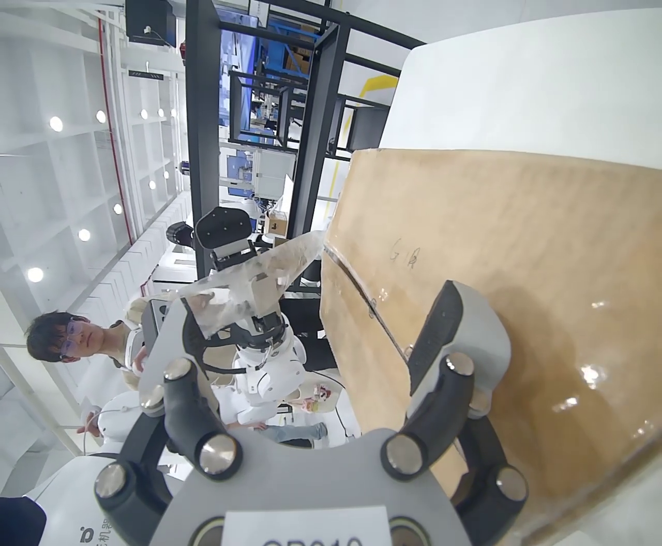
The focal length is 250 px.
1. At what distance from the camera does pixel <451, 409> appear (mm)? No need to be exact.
66 millimetres.
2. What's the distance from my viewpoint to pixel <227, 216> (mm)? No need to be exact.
273 millimetres.
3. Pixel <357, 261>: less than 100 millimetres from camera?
No.
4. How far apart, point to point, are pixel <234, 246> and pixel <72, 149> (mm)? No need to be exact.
5235 millimetres.
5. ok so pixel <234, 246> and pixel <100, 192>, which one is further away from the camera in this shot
Pixel <100, 192>.
